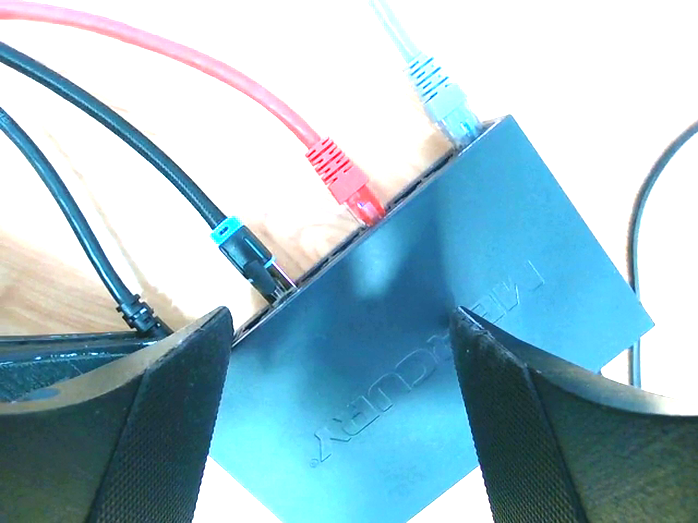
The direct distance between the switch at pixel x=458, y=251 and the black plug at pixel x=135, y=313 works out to 11.5 cm.
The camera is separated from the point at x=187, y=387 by 10.5 cm.
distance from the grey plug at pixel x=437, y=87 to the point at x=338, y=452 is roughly 13.5 cm
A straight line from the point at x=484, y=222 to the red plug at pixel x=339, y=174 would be 5.2 cm long.
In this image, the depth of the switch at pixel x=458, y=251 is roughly 14.4 cm.
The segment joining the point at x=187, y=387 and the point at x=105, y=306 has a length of 8.0 cm.
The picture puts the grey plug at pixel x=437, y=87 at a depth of 14.1 cm.
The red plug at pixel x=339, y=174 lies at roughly 14.4 cm from the camera.
